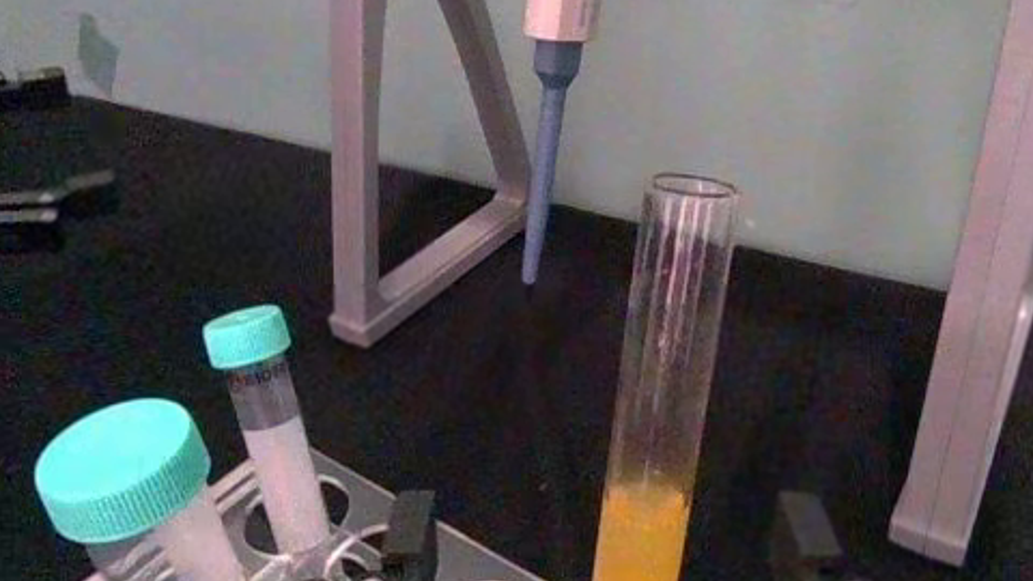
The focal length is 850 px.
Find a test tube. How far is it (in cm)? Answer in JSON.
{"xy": [685, 244], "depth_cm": 14.8}
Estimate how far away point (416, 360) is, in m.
0.418
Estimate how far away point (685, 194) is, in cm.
14.7
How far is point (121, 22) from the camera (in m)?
0.733
